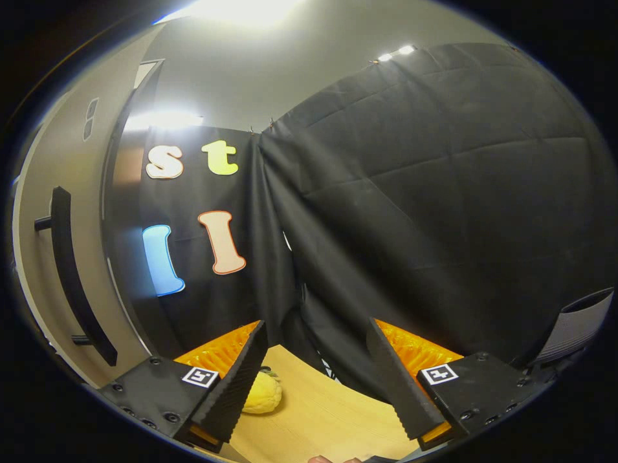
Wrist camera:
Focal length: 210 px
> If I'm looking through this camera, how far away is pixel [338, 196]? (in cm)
~71.1 cm.
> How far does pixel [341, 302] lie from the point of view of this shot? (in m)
~0.727 m.
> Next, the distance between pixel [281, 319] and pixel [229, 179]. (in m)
~0.815 m.
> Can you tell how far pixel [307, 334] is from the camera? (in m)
~0.877 m.
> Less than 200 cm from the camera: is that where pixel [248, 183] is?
Yes.
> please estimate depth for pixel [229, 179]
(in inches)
~38.0 in.
